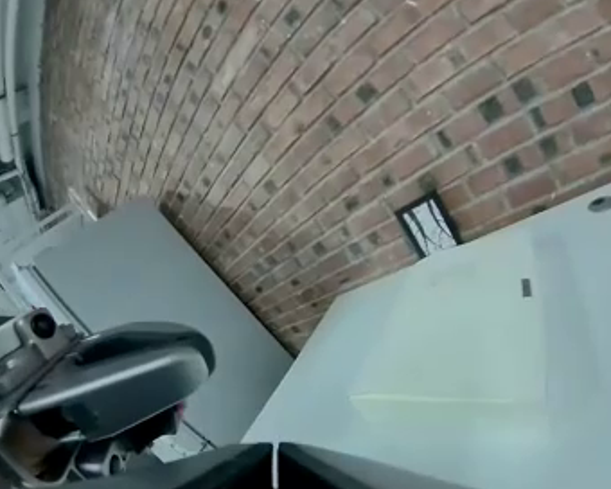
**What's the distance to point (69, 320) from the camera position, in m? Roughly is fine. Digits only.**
0.62

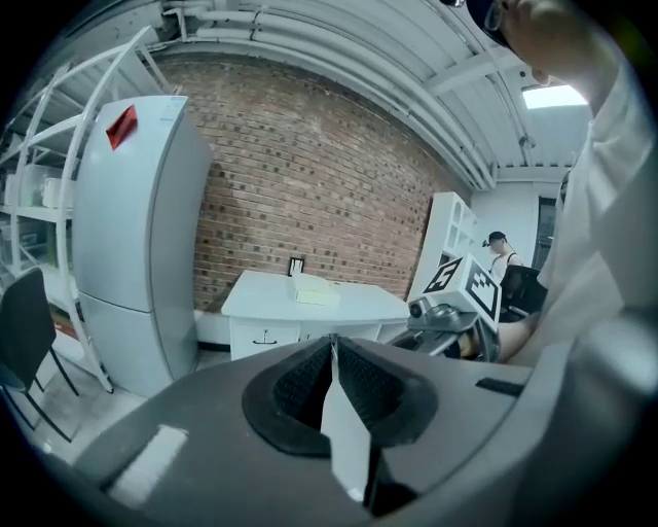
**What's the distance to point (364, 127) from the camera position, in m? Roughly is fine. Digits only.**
1.15

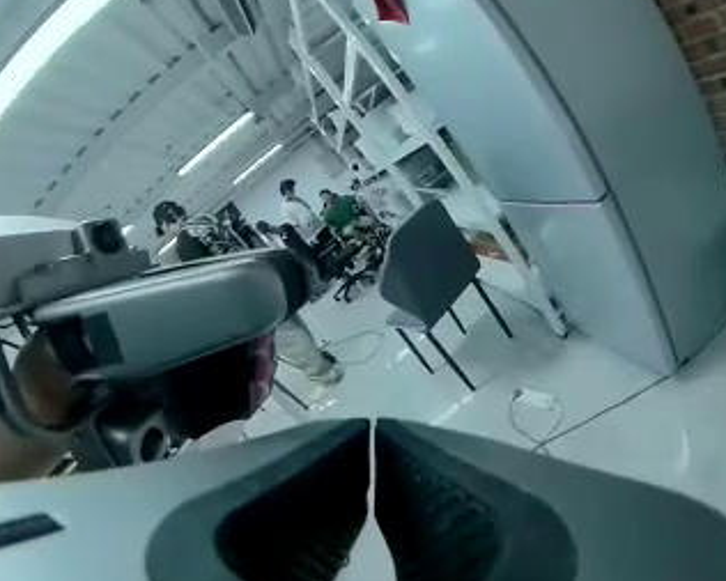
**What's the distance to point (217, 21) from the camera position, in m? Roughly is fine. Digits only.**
2.48

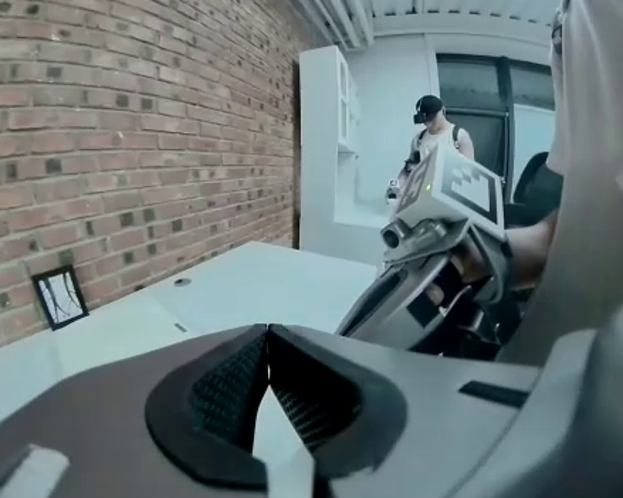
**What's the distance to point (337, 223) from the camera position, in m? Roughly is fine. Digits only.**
1.43

